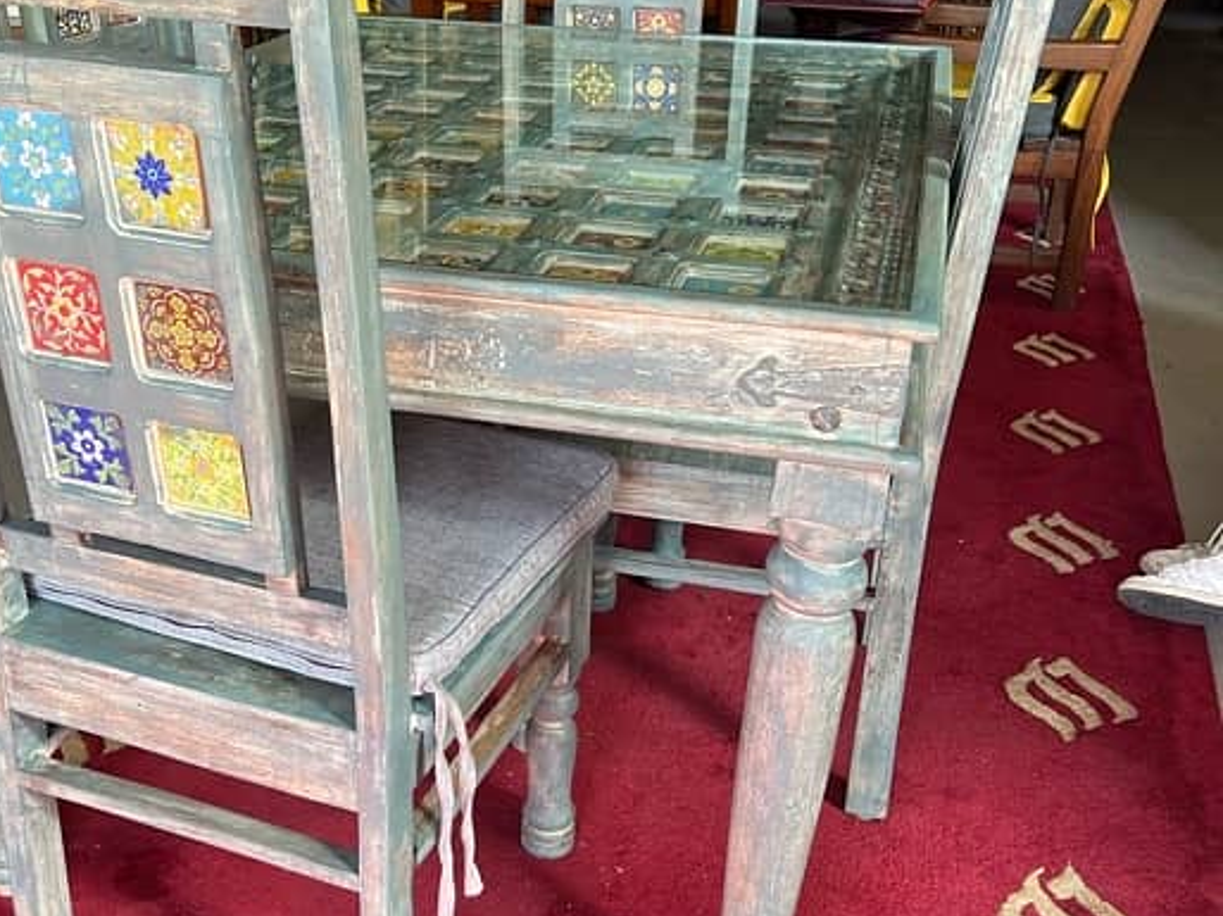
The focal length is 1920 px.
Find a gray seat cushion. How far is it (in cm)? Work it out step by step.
Position in the image: (446, 538)
Endpoints: (41, 595), (612, 477)
Apparent size = √((612 - 41)² + (595 - 477)²) = 583 px
Real size ≈ 51.8 cm
Depth = focal length × real size / apparent size = 1920 × 51.8 / 583 = 170.6 cm
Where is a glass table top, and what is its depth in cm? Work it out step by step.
Position in the image: (629, 158)
Endpoints: (258, 139), (924, 177)
Apparent size = √((924 - 258)² + (177 - 139)²) = 667 px
Real size ≈ 67.7 cm
Depth = focal length × real size / apparent size = 1920 × 67.7 / 667 = 194.9 cm
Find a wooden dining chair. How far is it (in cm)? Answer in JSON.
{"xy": [941, 367], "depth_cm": 182.3}
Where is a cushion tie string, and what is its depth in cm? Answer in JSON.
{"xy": [455, 805], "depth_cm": 163.3}
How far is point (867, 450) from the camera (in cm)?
152.1
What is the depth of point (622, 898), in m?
1.962
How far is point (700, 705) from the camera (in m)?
2.269
